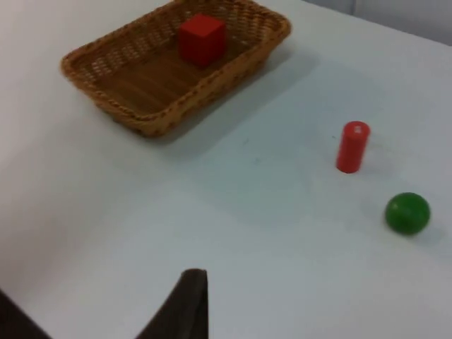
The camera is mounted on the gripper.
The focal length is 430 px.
**How long is it, the cylinder @ column 352, row 147?**
About 64mm.

**Estimate the distance between the camera and the cylinder @ column 352, row 147.**
Roughly 474mm.

**How far away does the green ball @ column 407, row 212 sit from the point where this was shot?**
Looks like 427mm.

